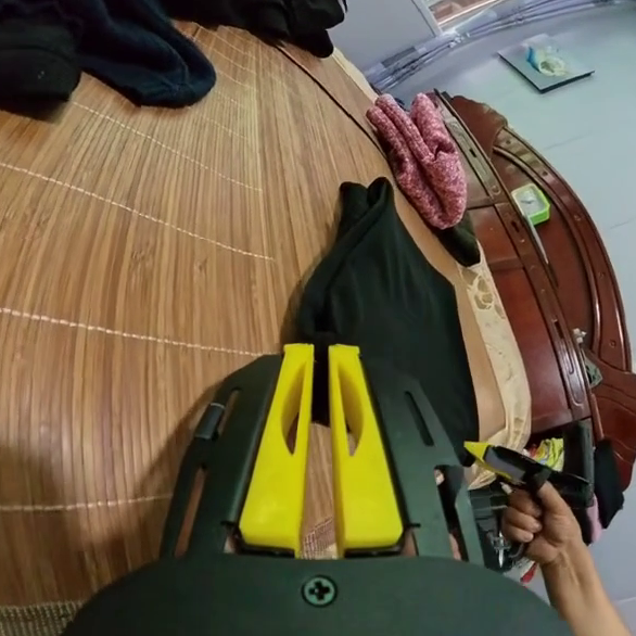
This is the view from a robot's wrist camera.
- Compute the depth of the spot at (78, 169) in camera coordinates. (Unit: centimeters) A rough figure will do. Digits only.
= 16
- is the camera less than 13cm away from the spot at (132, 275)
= no
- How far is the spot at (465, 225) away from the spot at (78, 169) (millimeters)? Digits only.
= 1441
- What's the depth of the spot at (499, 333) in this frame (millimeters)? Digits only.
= 1238
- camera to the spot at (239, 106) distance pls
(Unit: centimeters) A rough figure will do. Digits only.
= 35
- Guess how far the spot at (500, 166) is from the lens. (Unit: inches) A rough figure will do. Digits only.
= 68
